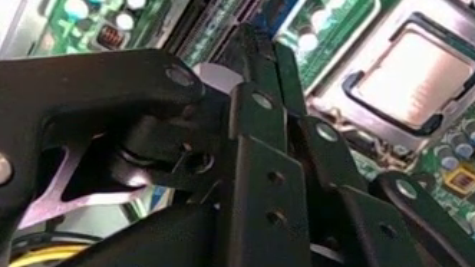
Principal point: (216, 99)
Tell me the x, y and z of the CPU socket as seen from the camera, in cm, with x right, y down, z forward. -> (6.8, -1.1, 19.2)
